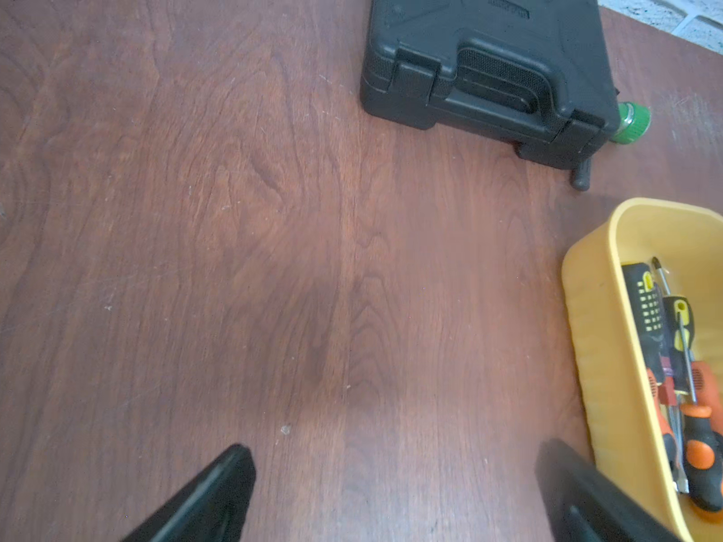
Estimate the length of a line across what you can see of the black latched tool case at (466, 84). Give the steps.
Physical span ≈ 22.6 cm
Endpoints: (361, 84), (612, 84)
Span in pixels = 612 − 361 = 251 px
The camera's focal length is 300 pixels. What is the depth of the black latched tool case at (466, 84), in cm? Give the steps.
Distance from the camera = focal length × physical span ÷ span in pixels = 300 × 22.6 ÷ 251 = 27.0 cm
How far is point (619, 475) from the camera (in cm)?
21.1
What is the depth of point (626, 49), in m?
0.426
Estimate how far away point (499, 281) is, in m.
0.263
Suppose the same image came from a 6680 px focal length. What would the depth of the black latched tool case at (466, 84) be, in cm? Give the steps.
Distance from the camera = focal length × physical span ÷ span in pixels = 6680 × 22.6 ÷ 251 = 601.5 cm
